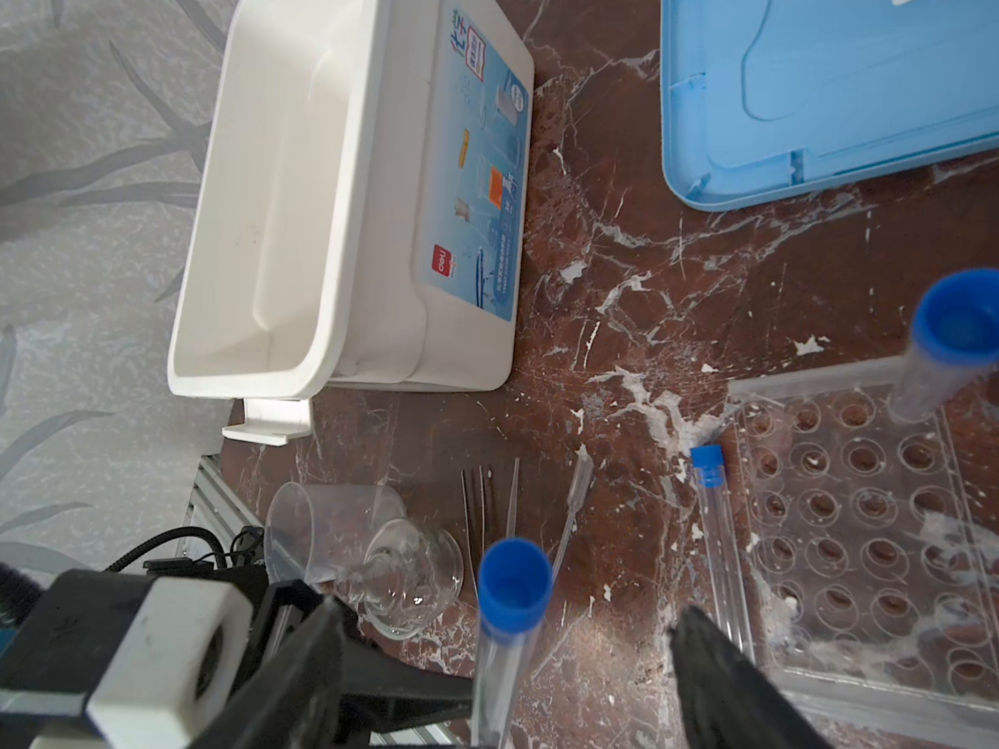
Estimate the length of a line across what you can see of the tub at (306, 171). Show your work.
Actual span: about 27.1 cm
Edge pixels: (201, 189), (525, 216)
Span in pixels = sqrt((525 - 201)^2 + (216 - 189)^2) = 325 px
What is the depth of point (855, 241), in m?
0.230
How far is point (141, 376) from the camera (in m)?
0.657
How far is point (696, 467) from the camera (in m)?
0.251
